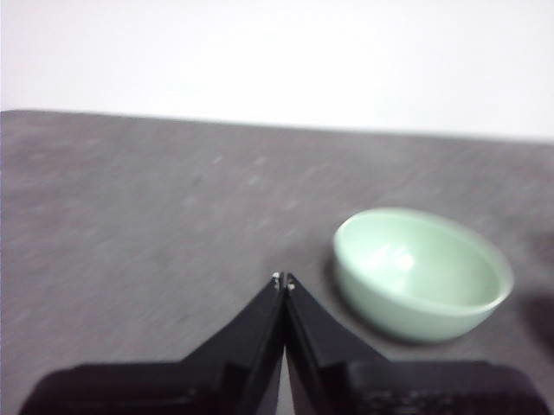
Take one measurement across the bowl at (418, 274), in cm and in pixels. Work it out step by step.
True size ≈ 12.6 cm
Edges: (335, 234), (491, 312)
Apparent size = √((491 - 335)² + (312 - 234)²) = 174 px
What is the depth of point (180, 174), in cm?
53.0
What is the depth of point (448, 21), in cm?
72.7
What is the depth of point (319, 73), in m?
0.735
